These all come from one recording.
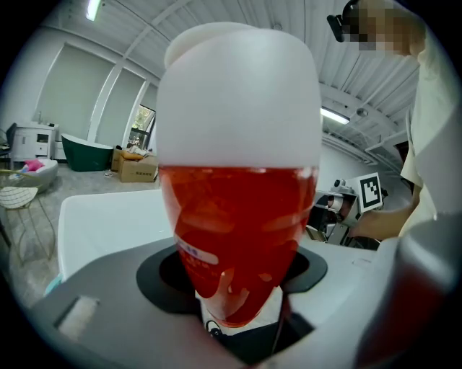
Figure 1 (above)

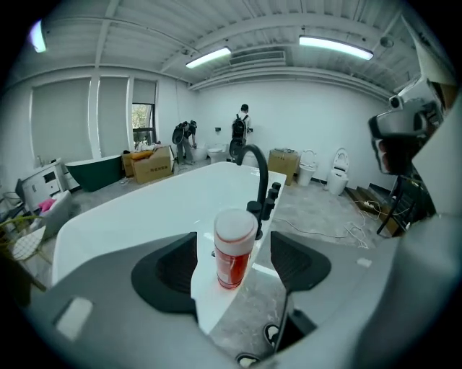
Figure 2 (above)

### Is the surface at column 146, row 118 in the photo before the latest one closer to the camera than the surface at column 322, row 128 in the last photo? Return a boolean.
False

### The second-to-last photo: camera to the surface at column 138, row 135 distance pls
2.54m

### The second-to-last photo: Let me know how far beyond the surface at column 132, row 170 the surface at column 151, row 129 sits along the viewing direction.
1.04m

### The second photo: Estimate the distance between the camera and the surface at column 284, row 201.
1.59m

